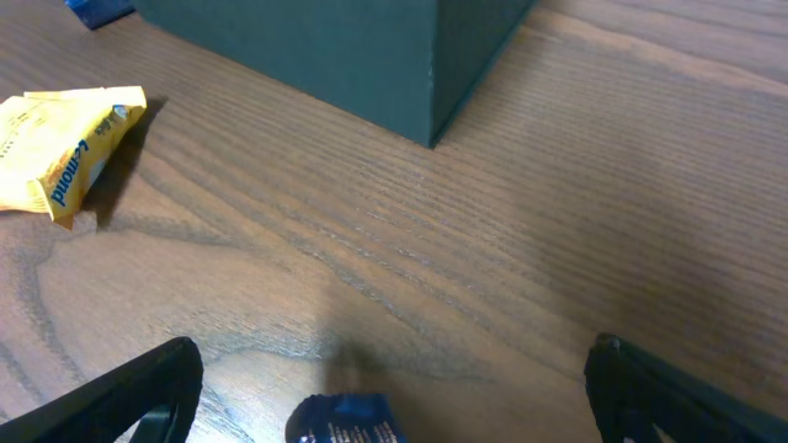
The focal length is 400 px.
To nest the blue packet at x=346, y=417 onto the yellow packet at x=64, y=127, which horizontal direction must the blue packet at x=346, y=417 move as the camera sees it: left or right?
Left
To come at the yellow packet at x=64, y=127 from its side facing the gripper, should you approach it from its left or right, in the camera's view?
Right
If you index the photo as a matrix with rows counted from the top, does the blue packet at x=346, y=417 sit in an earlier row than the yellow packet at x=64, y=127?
No
